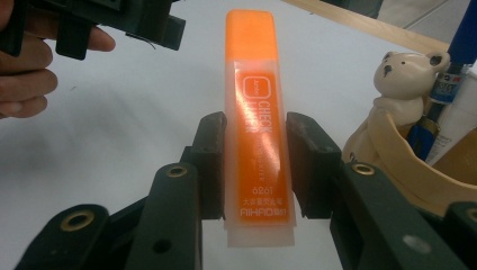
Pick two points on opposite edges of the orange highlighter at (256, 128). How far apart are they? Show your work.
True span: about 2.2 cm
Opposite edges: (226, 128), (285, 128)
Span in the image = 285 - 226 = 59 px
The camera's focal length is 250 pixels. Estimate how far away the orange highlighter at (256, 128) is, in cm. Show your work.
Distance from the camera = focal length * true span / span in the image = 250 * 2.2 / 59 = 9.3 cm
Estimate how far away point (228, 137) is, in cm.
8.9
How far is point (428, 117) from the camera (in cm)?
13.4
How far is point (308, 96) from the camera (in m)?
0.262
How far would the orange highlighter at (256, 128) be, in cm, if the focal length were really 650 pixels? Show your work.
Distance from the camera = focal length * true span / span in the image = 650 * 2.2 / 59 = 24.2 cm
